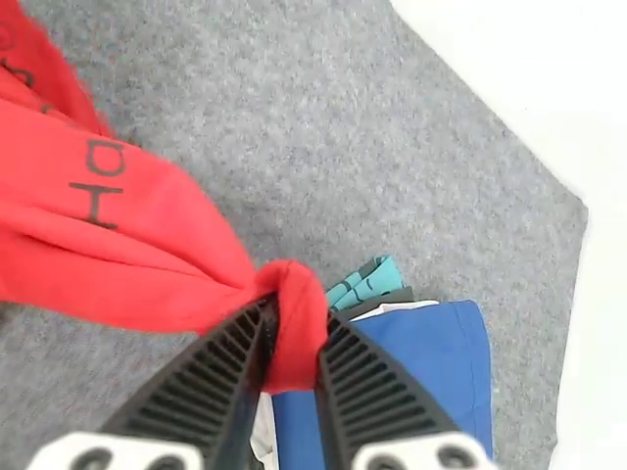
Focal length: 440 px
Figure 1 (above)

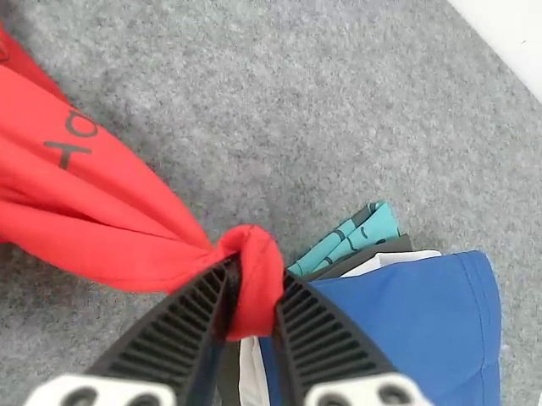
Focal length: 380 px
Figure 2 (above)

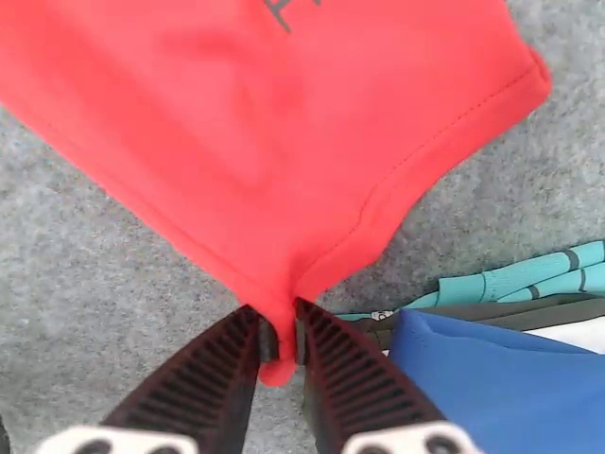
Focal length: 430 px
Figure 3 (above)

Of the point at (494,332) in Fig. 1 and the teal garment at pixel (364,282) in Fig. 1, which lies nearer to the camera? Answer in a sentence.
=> The nearer to the camera, of the point at (494,332) in Fig. 1 and the teal garment at pixel (364,282) in Fig. 1, is the teal garment at pixel (364,282) in Fig. 1.
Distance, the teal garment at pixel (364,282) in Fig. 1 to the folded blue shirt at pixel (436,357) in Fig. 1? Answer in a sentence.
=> A string stretched from the teal garment at pixel (364,282) in Fig. 1 to the folded blue shirt at pixel (436,357) in Fig. 1 would measure 3.2 inches.
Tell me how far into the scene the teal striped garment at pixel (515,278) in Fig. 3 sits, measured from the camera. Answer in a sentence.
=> The teal striped garment at pixel (515,278) in Fig. 3 is at a depth of 7.7 inches.
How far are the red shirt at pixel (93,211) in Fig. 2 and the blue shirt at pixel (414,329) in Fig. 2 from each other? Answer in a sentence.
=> Taking depth into account, the red shirt at pixel (93,211) in Fig. 2 and the blue shirt at pixel (414,329) in Fig. 2 are 7.6 inches apart.
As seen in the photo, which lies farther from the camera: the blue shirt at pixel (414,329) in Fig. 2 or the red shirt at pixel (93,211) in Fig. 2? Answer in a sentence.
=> Of the blue shirt at pixel (414,329) in Fig. 2 and the red shirt at pixel (93,211) in Fig. 2, the one farther from the camera is the blue shirt.
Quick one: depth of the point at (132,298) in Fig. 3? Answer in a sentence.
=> Seen from the camera, the point at (132,298) in Fig. 3 lies at a depth of 7.0 inches.
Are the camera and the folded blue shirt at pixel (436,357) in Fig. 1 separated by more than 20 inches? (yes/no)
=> no
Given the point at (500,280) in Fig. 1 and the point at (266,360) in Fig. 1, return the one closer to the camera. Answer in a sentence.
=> Looking at the point at (500,280) in Fig. 1 and the point at (266,360) in Fig. 1, what sits nearer the lens is the point at (266,360) in Fig. 1.
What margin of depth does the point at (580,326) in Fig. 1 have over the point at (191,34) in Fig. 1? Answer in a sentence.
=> The depth gap between the point at (191,34) in Fig. 1 and the farther point at (580,326) in Fig. 1 is 8.4 inches.
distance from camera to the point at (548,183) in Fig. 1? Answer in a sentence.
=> The range from the camera to the point at (548,183) in Fig. 1 is 21.4 inches.
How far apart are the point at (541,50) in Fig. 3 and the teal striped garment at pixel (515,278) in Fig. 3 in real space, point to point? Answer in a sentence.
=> Going straight from the point at (541,50) in Fig. 3 to the teal striped garment at pixel (515,278) in Fig. 3 covers 3.8 inches.
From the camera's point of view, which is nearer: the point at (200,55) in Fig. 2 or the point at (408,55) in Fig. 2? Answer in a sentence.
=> Of the point at (200,55) in Fig. 2 and the point at (408,55) in Fig. 2, nearest the camera position is the point at (200,55) in Fig. 2.
